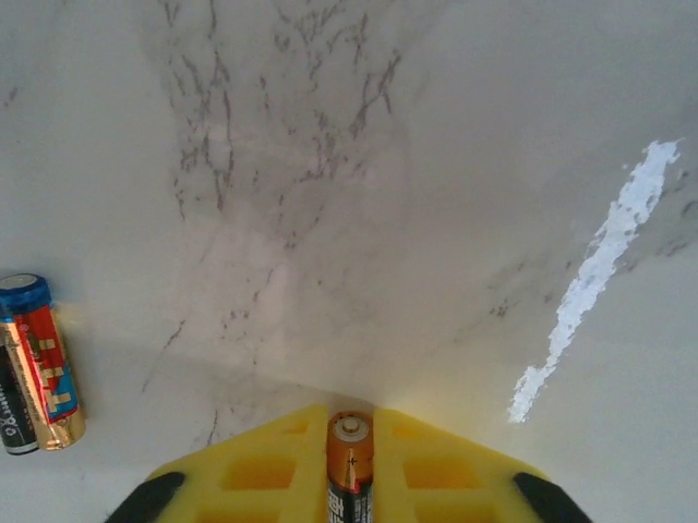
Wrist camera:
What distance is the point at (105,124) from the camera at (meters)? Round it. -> About 0.08 meters.
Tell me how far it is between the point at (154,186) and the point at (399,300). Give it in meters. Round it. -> About 0.05 meters.
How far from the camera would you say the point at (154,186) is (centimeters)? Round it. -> About 8 centimeters.
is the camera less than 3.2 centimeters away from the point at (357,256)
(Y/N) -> N.
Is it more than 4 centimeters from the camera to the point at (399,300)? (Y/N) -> Y.
